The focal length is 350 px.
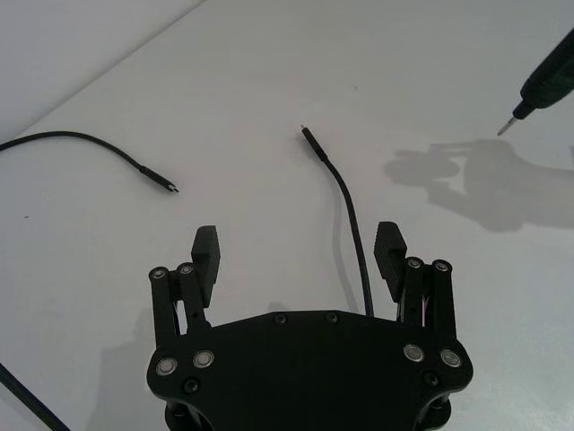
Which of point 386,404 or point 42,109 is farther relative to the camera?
point 42,109

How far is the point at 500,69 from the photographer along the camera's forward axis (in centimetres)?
37.3

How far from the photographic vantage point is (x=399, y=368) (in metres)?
0.100

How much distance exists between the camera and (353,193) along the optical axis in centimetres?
28.7

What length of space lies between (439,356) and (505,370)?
146 mm

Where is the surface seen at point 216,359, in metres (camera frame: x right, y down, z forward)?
(-0.021, 0.042, 0.104)

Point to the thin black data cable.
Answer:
(345, 192)

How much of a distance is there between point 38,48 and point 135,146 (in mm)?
135

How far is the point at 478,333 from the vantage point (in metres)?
0.223

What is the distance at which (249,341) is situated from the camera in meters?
0.111

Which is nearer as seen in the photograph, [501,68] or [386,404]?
[386,404]

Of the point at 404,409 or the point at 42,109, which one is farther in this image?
the point at 42,109

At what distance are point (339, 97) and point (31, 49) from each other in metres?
0.294

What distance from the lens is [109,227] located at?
27.7cm

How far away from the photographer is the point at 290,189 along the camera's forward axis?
0.953 ft

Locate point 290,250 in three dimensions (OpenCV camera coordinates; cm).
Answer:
(0.3, 2.5, 26.1)

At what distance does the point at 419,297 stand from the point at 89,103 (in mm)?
369

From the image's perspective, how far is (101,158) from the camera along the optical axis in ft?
1.040
